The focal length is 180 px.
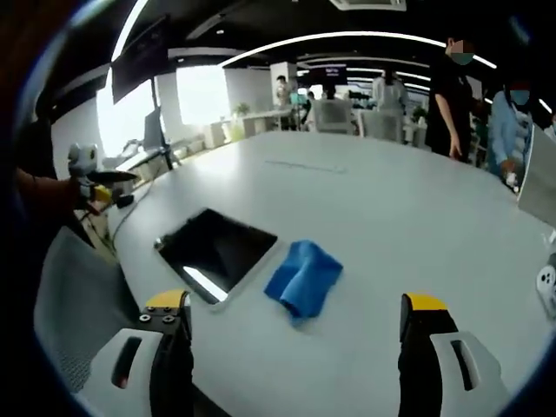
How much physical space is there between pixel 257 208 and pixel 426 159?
77.3cm

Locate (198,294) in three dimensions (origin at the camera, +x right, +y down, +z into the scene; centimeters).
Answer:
(-12.5, 11.5, 21.6)

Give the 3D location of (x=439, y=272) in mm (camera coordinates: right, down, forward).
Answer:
(237, 93, 204)

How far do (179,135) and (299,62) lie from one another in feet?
16.39

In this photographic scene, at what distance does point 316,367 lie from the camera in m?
0.14

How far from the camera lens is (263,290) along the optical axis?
227mm

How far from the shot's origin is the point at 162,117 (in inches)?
133.94

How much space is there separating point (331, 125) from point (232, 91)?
14.598 ft

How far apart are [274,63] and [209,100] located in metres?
2.93

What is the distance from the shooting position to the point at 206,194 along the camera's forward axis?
18.99 inches

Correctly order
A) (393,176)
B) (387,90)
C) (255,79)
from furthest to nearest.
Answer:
(255,79) > (387,90) > (393,176)

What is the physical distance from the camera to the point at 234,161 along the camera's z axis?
72.1 centimetres

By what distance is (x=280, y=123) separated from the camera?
13.623ft

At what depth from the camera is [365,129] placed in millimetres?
1703

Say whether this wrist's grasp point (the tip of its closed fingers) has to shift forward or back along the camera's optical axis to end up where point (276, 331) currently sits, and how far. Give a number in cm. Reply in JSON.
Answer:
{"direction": "forward", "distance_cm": 5.0}

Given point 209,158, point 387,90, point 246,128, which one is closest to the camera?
point 209,158

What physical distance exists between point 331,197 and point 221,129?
4.92 meters

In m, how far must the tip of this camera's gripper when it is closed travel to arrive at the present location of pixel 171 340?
0.10

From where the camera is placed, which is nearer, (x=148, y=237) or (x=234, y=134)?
(x=148, y=237)

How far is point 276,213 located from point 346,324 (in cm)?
25.3

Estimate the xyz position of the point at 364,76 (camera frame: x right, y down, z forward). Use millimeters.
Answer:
(2593, -4647, 4542)

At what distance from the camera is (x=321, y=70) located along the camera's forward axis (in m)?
2.24

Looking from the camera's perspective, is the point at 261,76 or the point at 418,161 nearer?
the point at 418,161

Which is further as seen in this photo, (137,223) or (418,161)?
(418,161)

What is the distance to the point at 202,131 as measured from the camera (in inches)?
172.21

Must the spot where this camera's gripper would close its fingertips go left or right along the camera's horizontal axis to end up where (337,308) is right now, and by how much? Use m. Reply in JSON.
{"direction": "right", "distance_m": 0.049}

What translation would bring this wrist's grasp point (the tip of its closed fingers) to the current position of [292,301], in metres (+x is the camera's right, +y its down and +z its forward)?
(-0.007, 0.037, 0.046)
